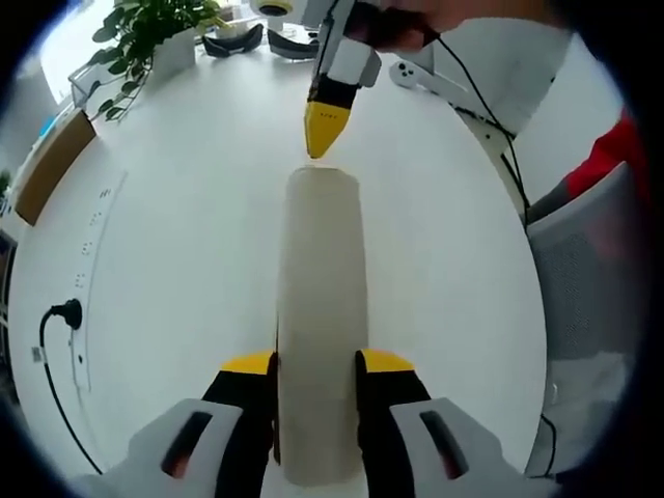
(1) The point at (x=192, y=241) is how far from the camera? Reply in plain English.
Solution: The distance between the lens and the point at (x=192, y=241) is 173mm.
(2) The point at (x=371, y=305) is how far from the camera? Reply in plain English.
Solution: The distance between the lens and the point at (x=371, y=305) is 166mm.
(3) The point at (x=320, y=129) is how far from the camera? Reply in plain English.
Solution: The distance between the lens and the point at (x=320, y=129) is 143mm.
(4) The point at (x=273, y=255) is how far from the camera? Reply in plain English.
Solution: The distance between the lens and the point at (x=273, y=255) is 175mm.
